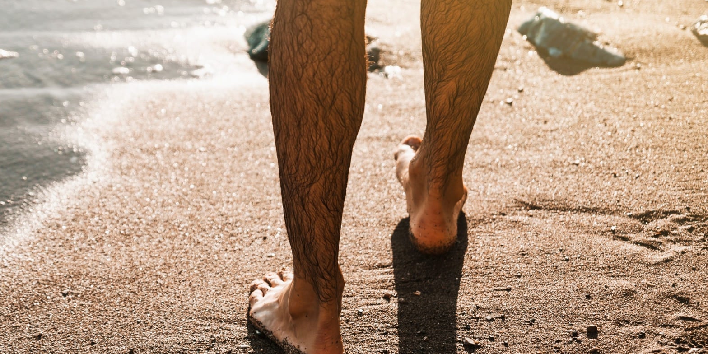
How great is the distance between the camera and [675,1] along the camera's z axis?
339 centimetres

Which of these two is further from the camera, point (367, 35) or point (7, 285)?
point (367, 35)

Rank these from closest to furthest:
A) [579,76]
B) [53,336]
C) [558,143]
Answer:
[53,336]
[558,143]
[579,76]

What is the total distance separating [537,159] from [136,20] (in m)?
2.14

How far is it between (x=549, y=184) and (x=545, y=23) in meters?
1.19

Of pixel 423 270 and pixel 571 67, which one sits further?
pixel 571 67

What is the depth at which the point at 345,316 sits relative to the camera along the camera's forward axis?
1.75 m

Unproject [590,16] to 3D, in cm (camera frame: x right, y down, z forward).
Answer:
(110, -75, 331)

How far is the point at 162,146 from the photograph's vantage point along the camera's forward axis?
8.08ft

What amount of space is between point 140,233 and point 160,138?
0.56 metres

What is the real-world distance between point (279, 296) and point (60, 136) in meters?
1.30

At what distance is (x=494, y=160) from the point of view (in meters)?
2.35

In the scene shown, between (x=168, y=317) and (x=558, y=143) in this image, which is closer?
(x=168, y=317)

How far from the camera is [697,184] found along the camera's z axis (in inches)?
85.6

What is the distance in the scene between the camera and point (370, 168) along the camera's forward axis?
2.36 meters

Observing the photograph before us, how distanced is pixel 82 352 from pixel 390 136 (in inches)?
52.2

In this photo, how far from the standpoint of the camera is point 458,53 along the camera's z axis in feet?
5.63

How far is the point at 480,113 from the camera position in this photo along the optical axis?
2599mm

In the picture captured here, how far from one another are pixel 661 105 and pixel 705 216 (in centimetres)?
71

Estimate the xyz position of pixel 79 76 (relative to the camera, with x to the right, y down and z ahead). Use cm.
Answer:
(-117, -43, 290)

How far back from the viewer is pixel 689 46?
9.83 ft

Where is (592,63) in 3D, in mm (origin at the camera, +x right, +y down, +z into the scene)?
(993, -473, 2954)

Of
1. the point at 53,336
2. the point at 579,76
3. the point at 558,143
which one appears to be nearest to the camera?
the point at 53,336
